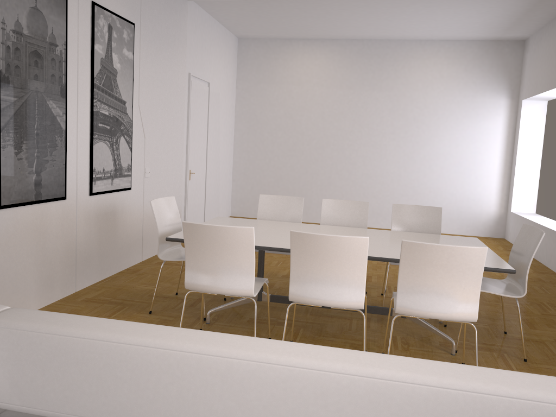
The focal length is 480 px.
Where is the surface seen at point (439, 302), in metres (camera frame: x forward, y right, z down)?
(2.84, 0.95, 0.61)

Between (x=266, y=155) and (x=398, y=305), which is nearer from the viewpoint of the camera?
(x=398, y=305)

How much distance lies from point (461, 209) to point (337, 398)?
8.26 m

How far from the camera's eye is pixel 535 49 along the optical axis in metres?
7.75

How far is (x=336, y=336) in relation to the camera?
3703mm

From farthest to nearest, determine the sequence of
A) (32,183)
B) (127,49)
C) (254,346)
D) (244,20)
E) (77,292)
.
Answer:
1. (244,20)
2. (127,49)
3. (77,292)
4. (32,183)
5. (254,346)

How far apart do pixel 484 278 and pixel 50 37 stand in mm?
3967

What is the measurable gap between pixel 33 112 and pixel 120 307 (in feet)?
5.66

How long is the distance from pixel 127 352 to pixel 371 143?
8124mm

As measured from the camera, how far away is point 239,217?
9626 millimetres

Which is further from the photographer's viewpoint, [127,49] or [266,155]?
[266,155]

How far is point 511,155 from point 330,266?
273 inches

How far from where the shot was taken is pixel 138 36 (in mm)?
5237

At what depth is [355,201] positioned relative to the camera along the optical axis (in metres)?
4.89

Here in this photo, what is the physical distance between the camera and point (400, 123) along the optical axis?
8915 millimetres

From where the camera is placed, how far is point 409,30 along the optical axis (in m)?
8.09

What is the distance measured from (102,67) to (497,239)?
7.18 meters

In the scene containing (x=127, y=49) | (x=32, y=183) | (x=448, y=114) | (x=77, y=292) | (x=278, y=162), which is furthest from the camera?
(x=278, y=162)

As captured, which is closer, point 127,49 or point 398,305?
point 398,305

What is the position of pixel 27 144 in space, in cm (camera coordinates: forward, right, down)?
(367, -191, -41)

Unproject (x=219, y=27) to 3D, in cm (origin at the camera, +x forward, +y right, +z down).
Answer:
(828, -100, -293)

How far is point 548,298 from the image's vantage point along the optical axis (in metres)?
5.03

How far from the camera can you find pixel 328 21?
25.7 ft
